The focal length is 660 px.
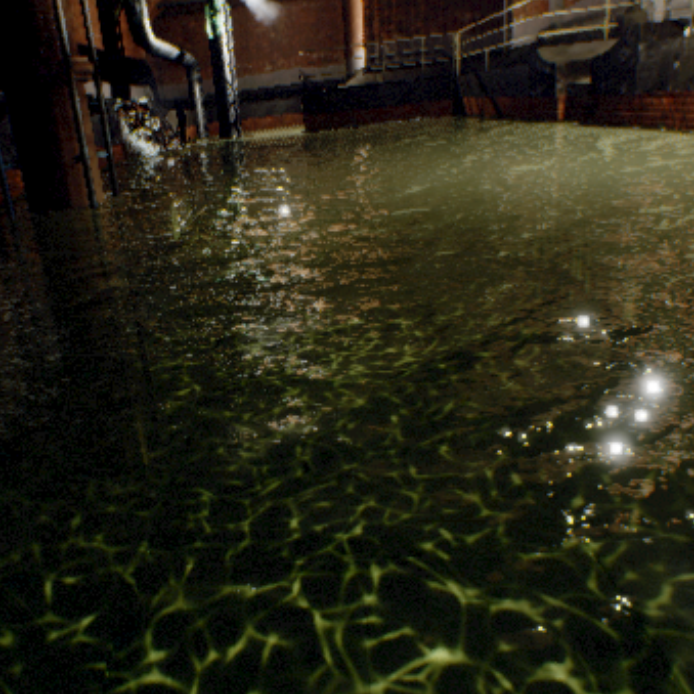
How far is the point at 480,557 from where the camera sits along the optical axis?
7.61 meters

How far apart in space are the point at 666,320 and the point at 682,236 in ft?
4.26

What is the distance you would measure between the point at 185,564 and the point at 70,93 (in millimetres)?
5662

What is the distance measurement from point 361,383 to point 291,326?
4.28m

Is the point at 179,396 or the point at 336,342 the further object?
the point at 336,342

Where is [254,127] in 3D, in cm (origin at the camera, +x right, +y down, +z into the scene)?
(-467, -1069, 3162)

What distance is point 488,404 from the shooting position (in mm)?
11230

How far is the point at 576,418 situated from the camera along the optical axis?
33.5 feet

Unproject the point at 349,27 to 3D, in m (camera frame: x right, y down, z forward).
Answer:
(-0.13, -14.00, 29.11)

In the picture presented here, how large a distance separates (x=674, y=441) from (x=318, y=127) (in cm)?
1670

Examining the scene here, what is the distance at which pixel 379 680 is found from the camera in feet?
20.4

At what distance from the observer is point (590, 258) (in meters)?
13.2

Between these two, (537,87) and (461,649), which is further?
(537,87)

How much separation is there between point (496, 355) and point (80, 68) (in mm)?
8714

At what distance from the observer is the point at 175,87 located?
107ft

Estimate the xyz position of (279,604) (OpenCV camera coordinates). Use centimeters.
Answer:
(-76, 275, 697)

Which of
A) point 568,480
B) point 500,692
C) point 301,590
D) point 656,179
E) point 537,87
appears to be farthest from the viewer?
point 537,87

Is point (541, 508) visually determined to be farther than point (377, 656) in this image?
Yes

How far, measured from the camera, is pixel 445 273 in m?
18.5

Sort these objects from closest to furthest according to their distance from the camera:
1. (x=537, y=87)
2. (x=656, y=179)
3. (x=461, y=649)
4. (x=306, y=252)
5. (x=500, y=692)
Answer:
(x=500, y=692)
(x=461, y=649)
(x=656, y=179)
(x=537, y=87)
(x=306, y=252)

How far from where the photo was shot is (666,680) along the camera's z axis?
6.11 m

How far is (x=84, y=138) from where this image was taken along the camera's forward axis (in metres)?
7.36

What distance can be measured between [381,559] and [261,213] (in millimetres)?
25842
